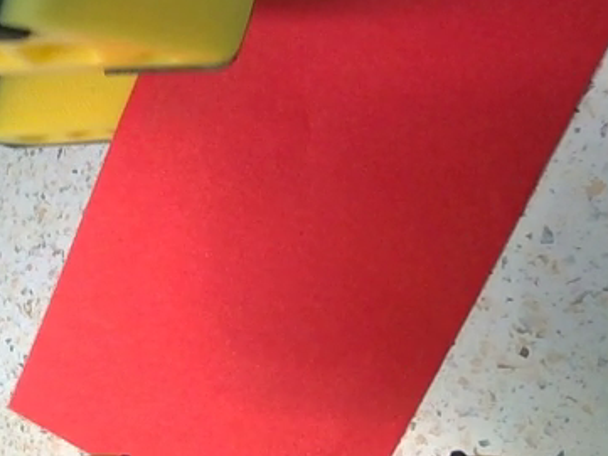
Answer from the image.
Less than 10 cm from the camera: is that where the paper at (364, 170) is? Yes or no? No
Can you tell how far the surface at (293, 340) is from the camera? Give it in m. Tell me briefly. The surface at (293, 340) lies at roughly 0.176 m from the camera.
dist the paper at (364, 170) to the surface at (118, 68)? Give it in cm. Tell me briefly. Between the paper at (364, 170) and the surface at (118, 68), the distance is 8.1 cm.
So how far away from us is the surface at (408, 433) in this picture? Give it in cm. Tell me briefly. The surface at (408, 433) has a depth from the camera of 15.6 cm.
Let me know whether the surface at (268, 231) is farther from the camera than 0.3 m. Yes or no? No
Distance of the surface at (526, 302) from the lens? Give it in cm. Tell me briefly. From the viewpoint of this photo, the surface at (526, 302) is 14.6 cm away.
